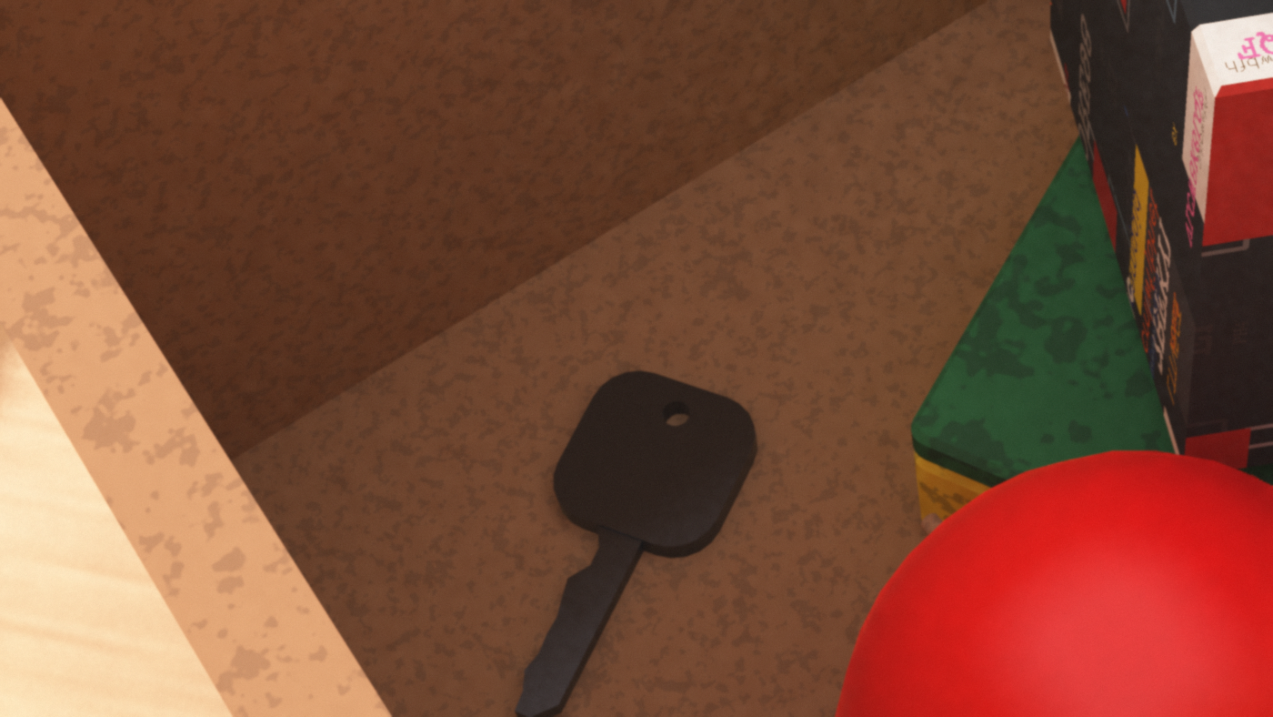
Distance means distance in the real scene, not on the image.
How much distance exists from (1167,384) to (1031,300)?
1.24 inches

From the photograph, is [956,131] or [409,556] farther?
[956,131]

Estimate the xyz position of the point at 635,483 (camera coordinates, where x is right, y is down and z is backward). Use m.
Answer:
(0.000, 0.018, -0.358)

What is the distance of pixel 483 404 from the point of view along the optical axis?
373 mm

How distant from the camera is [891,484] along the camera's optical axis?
35.6cm

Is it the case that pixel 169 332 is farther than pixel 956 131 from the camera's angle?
No

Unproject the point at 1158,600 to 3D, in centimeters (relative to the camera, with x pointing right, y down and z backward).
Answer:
(5.4, 2.5, -26.2)

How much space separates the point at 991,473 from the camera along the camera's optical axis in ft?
1.06

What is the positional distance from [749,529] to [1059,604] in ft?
0.31

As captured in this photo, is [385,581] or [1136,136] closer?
[1136,136]

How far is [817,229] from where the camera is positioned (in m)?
0.38

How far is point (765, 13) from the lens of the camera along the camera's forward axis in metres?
0.37

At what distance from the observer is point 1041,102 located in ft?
1.27

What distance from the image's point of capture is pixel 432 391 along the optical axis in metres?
0.38

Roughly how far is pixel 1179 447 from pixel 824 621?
0.201 feet

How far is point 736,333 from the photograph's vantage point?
0.37m

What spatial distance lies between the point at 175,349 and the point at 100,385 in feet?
0.56
